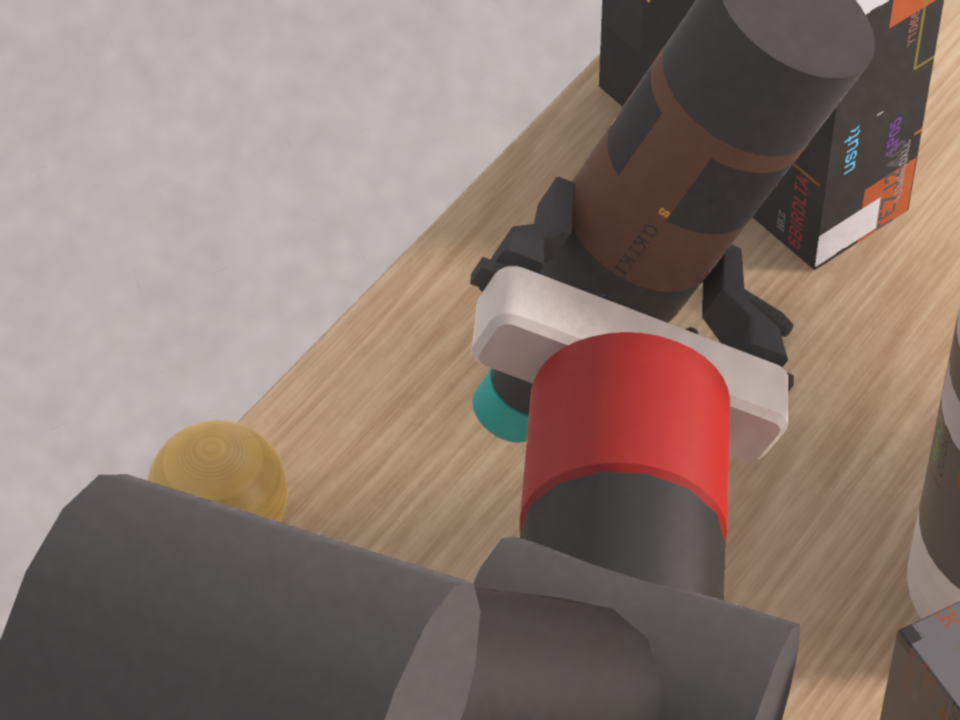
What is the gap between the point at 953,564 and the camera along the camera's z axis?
40.61 inches

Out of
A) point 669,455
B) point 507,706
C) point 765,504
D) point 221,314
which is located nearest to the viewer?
point 507,706

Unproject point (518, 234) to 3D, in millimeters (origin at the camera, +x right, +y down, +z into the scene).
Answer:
(13, -44, 940)

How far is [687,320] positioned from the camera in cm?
117.7

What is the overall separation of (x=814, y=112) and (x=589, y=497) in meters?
0.155

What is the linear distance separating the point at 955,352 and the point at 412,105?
1.392m

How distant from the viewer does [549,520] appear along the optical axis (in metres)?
0.863

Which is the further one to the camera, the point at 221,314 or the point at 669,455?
the point at 221,314

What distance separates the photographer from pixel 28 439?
210.1 centimetres

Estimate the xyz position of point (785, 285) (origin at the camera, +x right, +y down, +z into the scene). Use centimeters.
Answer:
(13.4, -3.3, 118.9)

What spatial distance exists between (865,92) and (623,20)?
141mm

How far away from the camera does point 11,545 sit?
203.7cm

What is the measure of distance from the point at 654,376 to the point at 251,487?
0.751ft

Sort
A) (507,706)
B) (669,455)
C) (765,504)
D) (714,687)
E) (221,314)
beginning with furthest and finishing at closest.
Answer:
(221,314), (765,504), (669,455), (714,687), (507,706)

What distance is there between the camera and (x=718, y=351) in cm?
94.2

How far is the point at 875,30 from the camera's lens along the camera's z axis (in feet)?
3.594

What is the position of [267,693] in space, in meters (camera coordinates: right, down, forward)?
(-0.049, 0.077, 0.623)

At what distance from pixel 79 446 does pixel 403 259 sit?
94.5 cm

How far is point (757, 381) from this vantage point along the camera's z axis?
0.941 metres

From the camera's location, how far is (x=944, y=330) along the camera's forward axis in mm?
1172

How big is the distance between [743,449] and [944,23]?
16.39 inches

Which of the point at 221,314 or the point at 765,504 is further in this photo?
the point at 221,314
